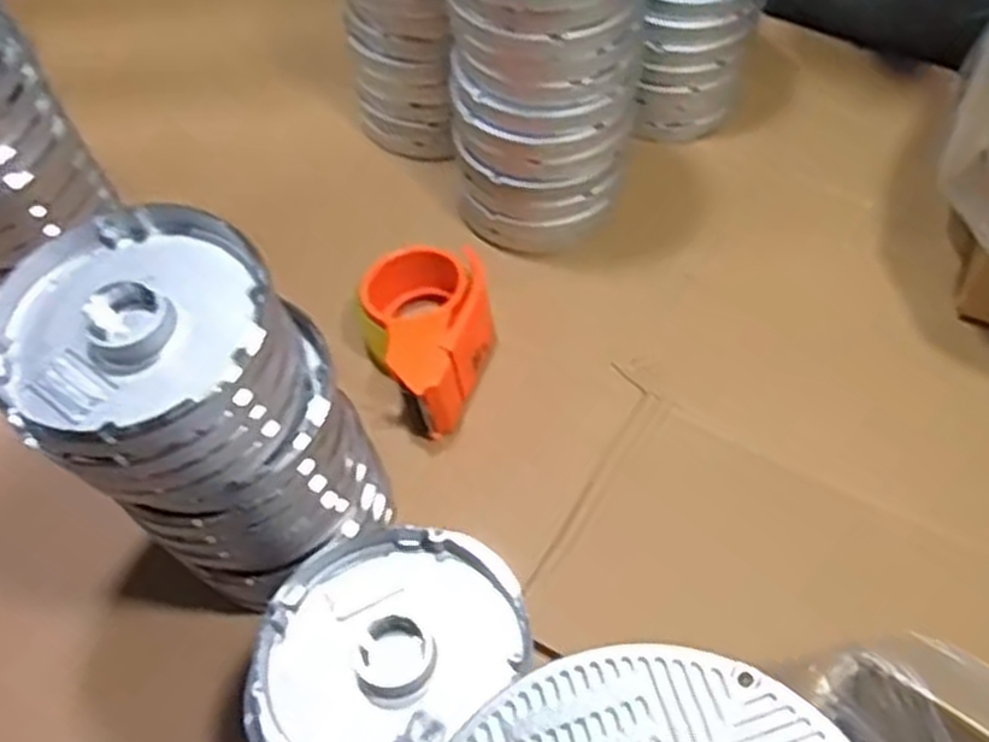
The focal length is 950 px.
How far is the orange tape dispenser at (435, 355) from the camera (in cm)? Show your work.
Edge pixels: (429, 247), (429, 439)
True size ≈ 14.2 cm
Size in the image = 439 − 247 = 192 px
Depth = focal length × true size ÷ size in the image = 950 × 14.2 ÷ 192 = 70.3 cm
